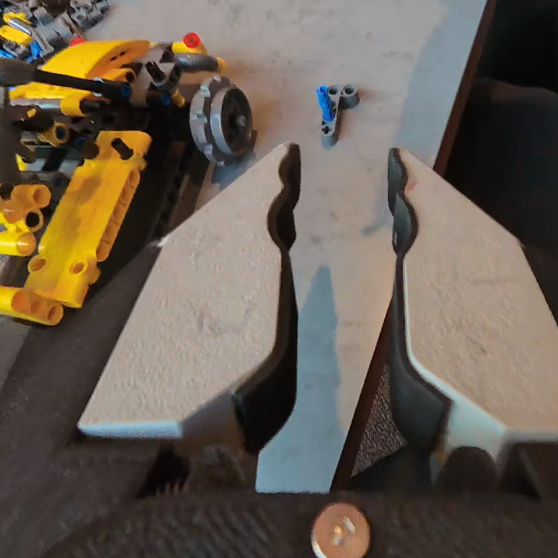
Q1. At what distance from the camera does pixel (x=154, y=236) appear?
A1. 21.7 centimetres.

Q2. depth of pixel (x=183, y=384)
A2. 7.5 centimetres.

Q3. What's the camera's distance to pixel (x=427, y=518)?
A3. 5.4 centimetres.

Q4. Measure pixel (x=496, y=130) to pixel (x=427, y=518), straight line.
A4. 29.8 centimetres.

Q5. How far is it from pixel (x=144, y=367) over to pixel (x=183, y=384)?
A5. 0.7 centimetres.

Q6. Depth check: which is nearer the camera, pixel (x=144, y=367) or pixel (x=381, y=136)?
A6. Pixel (x=144, y=367).

